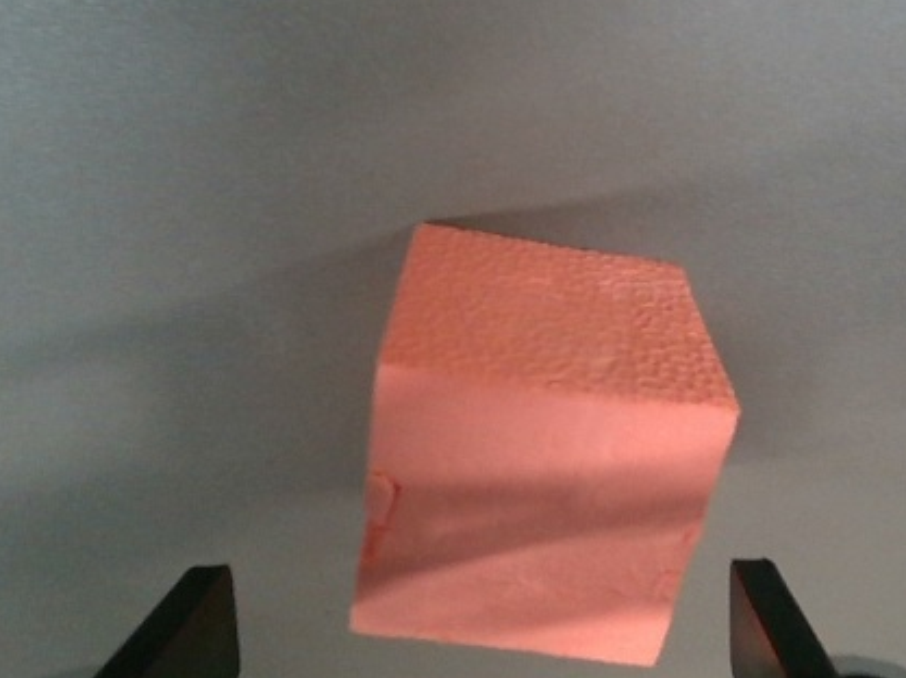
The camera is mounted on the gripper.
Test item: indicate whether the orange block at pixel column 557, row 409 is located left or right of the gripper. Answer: right
